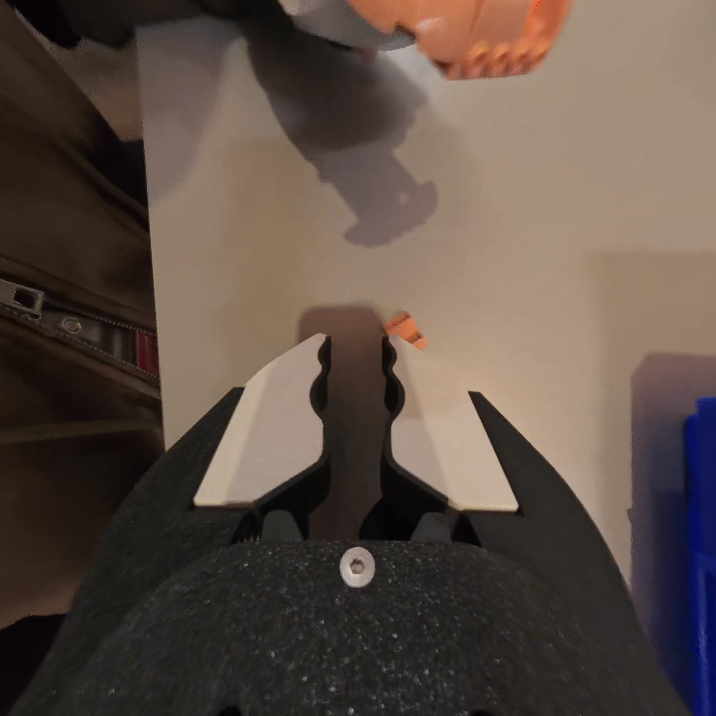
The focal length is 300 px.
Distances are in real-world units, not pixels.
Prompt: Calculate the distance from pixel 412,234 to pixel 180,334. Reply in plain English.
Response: About 0.151 m, straight-line.

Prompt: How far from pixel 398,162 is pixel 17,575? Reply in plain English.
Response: Roughly 0.270 m in a straight line.

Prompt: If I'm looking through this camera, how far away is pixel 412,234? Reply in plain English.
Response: Pixel 412,234 sits about 0.175 m away.

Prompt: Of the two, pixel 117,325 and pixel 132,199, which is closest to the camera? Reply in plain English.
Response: Closer: pixel 117,325

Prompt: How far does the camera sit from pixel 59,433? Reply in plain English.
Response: Somewhere near 0.137 m.

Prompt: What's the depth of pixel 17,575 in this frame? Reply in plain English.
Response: Roughly 0.123 m from the viewpoint.

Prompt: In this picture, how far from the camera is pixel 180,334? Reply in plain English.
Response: It's about 0.182 m away.

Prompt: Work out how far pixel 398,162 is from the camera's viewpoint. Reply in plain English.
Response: 0.181 m from the camera.

